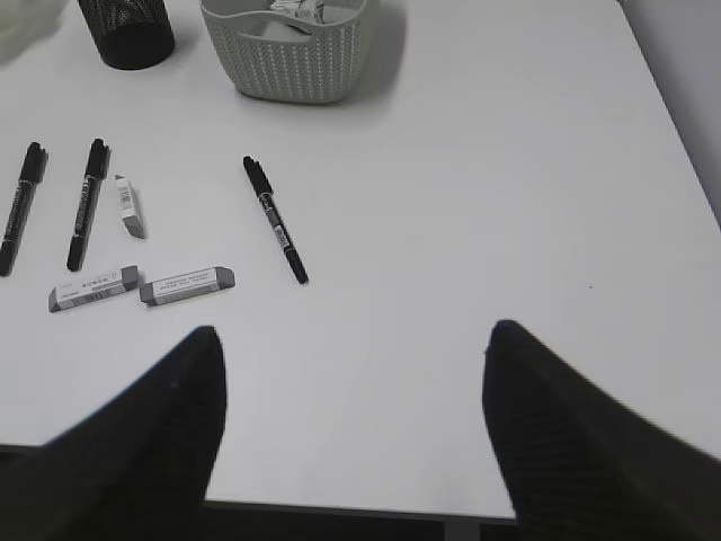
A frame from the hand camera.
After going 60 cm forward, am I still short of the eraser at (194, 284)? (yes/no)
No.
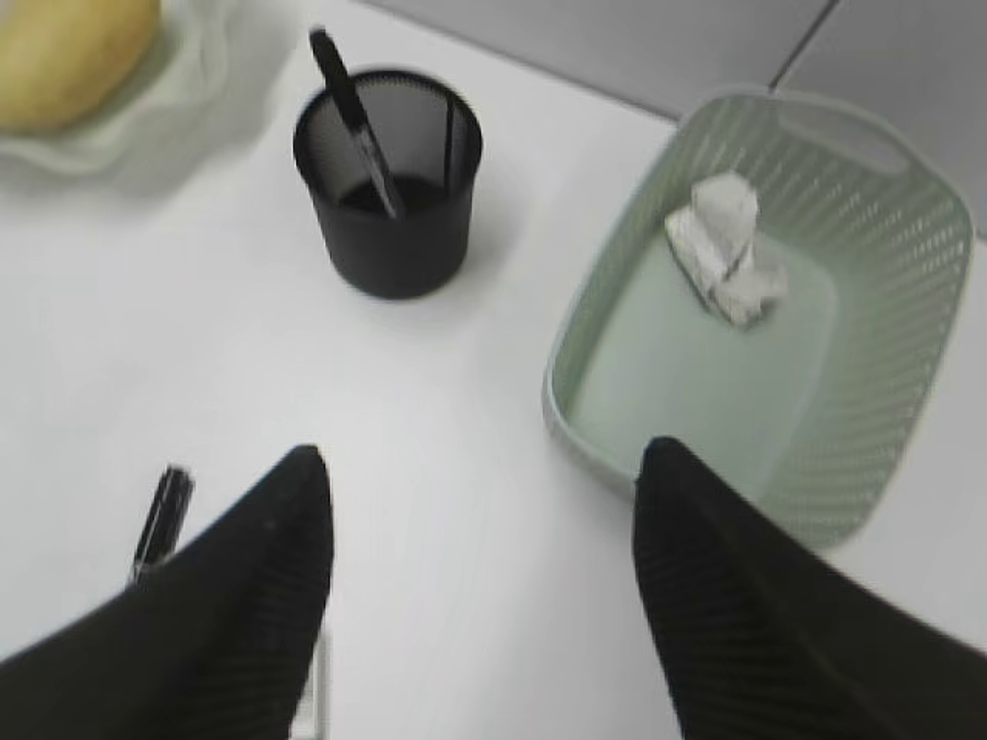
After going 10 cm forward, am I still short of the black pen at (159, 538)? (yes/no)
Yes.
